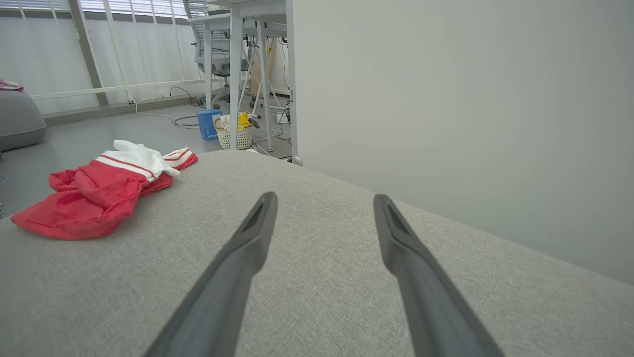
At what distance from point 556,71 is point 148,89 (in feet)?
10.68

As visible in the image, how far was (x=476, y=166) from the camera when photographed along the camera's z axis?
47.0cm

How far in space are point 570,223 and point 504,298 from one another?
13.03 inches

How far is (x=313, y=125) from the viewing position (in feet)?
2.40

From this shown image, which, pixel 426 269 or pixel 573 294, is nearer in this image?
pixel 426 269

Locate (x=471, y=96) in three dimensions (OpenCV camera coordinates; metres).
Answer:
(0.282, -0.148, 0.437)

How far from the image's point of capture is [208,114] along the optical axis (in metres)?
1.68

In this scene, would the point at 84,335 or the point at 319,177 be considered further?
the point at 319,177

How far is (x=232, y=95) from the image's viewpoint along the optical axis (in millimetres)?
1173

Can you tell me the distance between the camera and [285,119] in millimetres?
2194

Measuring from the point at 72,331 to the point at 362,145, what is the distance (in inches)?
23.23

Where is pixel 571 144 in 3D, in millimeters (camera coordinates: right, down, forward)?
(401, -53, 366)

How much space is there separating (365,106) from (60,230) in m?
0.58

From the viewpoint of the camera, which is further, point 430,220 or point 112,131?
point 112,131

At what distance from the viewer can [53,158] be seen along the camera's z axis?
4.750 ft

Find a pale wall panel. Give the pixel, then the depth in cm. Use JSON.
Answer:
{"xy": [445, 89], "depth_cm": 46.1}

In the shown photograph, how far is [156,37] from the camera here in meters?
2.48

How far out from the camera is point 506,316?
0.629ft
